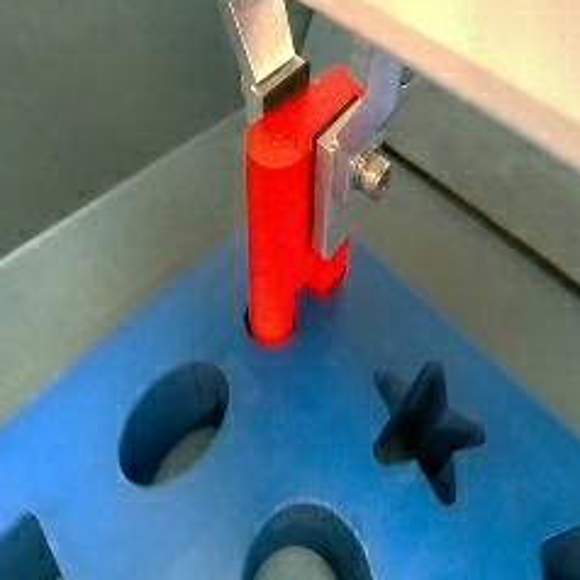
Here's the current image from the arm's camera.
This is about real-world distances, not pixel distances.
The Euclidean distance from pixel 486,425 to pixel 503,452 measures 0.9 centimeters.
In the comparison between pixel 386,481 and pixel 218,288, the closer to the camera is pixel 386,481.
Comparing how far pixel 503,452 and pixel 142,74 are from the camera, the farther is pixel 142,74.
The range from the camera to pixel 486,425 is 15.3 centimeters.
